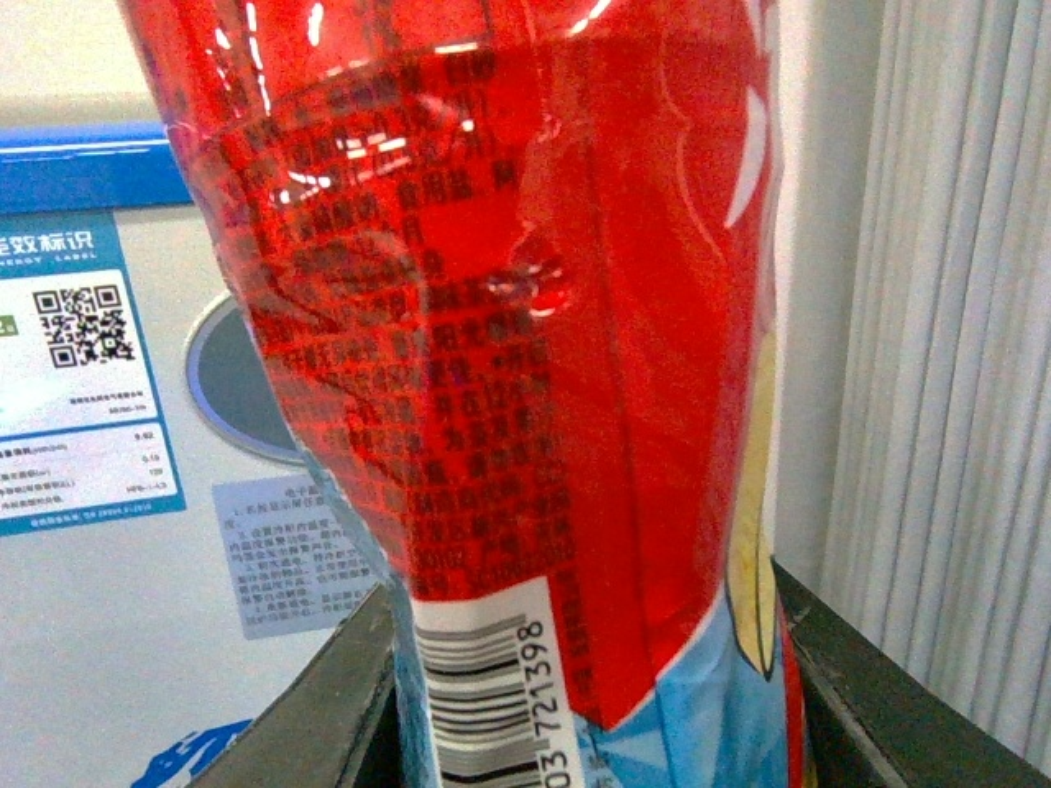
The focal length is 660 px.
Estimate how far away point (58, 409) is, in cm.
24.7
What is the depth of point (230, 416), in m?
0.264
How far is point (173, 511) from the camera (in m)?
0.271
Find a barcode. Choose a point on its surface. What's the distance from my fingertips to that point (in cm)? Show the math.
Where the fingertips would meet: pixel (577, 548), depth ≈ 10.0 cm
Barcode: pixel (82, 319), depth ≈ 24.0 cm
Forward = object depth - fingertip depth = 24.0 - 10.0 = 14.0 cm
Right of the fingertips ≈ -17.2 cm
Down from the fingertips ≈ -5.3 cm
Straight-line distance = sqrt(forward^2 + right^2 + down^2) = sqrt(14.0^2 + (-17.2)^2 + (-5.3)^2) = 22.8 cm
